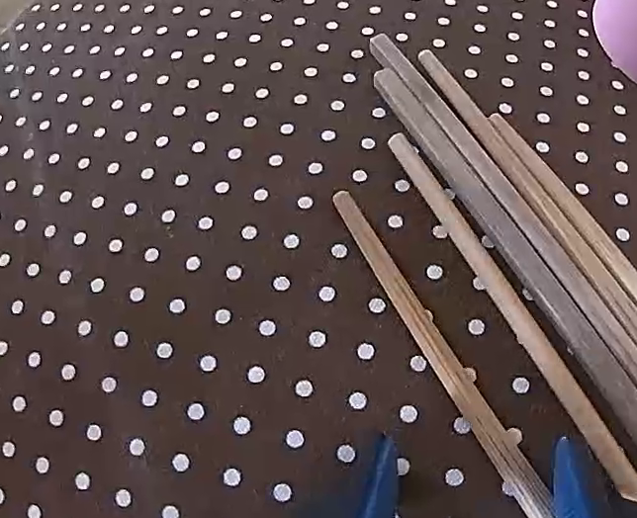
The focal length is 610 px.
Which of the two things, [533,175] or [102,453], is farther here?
[533,175]

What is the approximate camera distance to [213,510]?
12.8 centimetres

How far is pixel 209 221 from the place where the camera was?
0.166m

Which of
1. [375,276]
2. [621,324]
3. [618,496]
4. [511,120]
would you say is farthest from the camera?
[511,120]

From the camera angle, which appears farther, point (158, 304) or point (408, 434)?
point (158, 304)

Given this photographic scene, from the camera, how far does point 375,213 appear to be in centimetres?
16.2

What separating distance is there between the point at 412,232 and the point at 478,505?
2.79 inches

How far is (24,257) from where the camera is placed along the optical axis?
167 millimetres

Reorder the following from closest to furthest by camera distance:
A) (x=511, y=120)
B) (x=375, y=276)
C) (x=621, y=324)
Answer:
(x=621, y=324)
(x=375, y=276)
(x=511, y=120)

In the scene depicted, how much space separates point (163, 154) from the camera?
0.590 ft

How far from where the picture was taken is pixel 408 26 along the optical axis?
20.0 cm

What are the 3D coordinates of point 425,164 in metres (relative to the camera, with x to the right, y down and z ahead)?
(0.029, -0.026, 0.168)

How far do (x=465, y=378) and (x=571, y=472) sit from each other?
0.142 feet

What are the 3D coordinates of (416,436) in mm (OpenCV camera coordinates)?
(21, 39, 131)

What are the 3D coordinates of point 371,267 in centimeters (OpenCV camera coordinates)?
(1.3, 0.2, 15.4)

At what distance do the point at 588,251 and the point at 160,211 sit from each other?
11.5cm

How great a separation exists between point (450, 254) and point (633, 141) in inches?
2.84

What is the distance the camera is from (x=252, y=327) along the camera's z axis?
0.148 m

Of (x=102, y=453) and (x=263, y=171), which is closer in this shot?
(x=102, y=453)

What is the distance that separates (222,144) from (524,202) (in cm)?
8.8

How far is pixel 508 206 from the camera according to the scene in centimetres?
15.2

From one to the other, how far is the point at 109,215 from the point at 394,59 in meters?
0.097

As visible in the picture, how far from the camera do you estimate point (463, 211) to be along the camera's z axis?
0.160 metres
